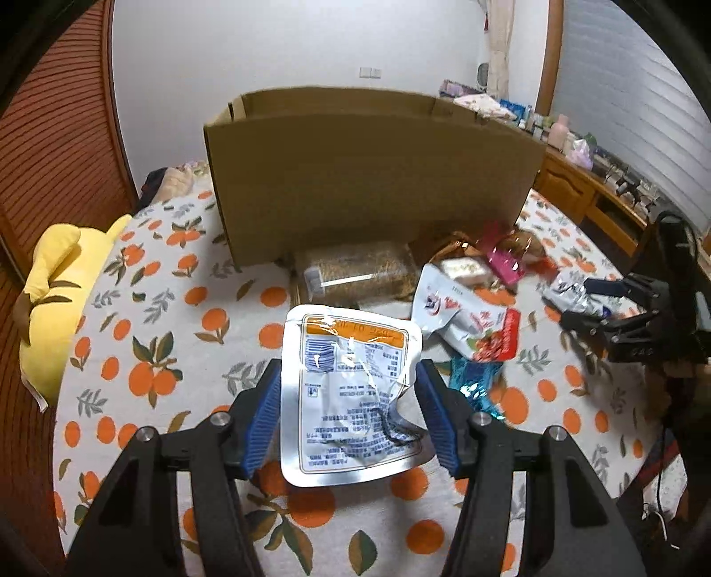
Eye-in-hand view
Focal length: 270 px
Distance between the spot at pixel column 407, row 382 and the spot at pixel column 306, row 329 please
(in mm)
Approximately 48 mm
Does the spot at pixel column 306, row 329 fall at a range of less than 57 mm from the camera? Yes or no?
No
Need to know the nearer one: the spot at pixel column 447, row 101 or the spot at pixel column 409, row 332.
The spot at pixel column 409, row 332
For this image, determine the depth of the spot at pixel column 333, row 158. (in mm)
Approximately 167 mm
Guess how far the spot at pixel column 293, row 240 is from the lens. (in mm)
Approximately 211 mm
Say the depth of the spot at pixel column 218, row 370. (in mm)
Approximately 151 mm
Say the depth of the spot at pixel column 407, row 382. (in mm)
Approximately 110 mm
